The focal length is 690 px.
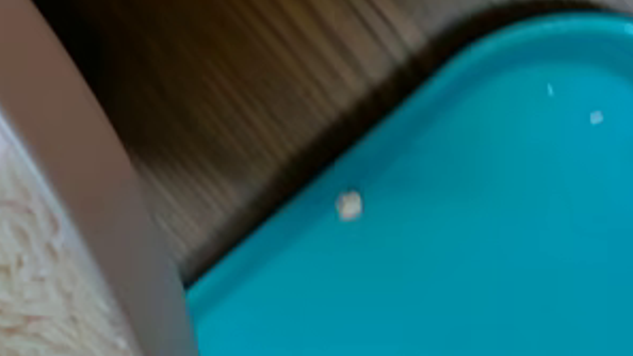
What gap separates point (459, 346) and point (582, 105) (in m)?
0.089

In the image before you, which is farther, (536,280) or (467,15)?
(536,280)

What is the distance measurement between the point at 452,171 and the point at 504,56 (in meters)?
0.039

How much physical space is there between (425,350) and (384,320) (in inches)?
0.71

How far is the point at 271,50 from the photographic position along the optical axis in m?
0.220

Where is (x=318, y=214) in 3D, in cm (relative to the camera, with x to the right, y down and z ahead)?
(0.0, 1.2, 23.2)

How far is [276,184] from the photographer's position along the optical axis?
0.235 m

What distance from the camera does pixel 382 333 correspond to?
24.8 centimetres

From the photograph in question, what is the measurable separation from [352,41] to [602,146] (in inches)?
3.15

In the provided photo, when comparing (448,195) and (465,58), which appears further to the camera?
(448,195)

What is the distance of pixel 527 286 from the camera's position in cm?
23.9

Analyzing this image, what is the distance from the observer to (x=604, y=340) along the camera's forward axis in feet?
0.800

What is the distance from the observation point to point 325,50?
0.220 m

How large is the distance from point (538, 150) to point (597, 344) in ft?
0.234

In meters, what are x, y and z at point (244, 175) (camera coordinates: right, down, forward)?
(-0.025, -0.001, 0.234)

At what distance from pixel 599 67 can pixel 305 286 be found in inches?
4.44

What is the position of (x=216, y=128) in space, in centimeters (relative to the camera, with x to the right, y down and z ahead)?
(-3.4, -1.6, 22.9)

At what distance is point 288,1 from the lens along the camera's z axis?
0.215 metres

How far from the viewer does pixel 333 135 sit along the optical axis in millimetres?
229

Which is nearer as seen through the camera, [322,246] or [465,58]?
[465,58]

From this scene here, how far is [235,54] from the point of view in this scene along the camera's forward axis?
0.726 feet
